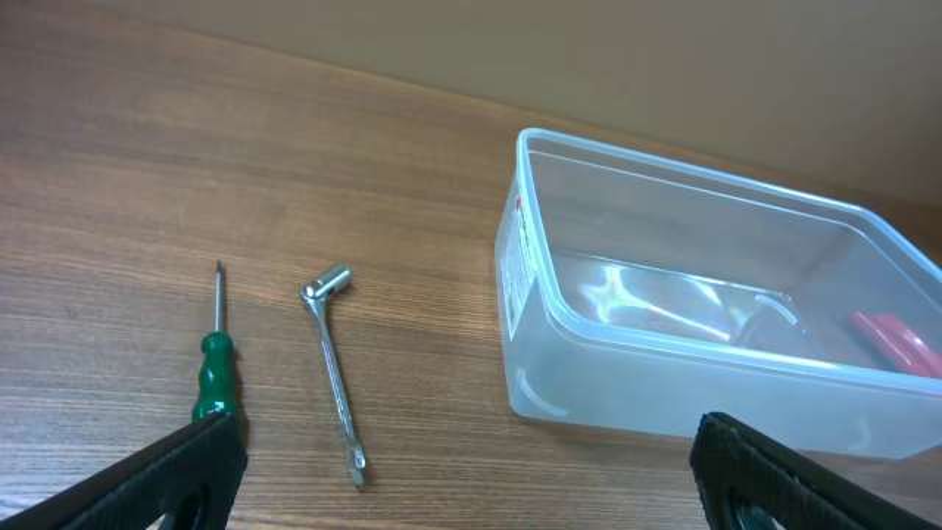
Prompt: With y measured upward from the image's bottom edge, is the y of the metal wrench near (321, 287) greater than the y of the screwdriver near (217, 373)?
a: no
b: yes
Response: b

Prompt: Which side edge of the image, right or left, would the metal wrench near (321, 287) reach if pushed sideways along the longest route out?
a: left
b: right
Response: b

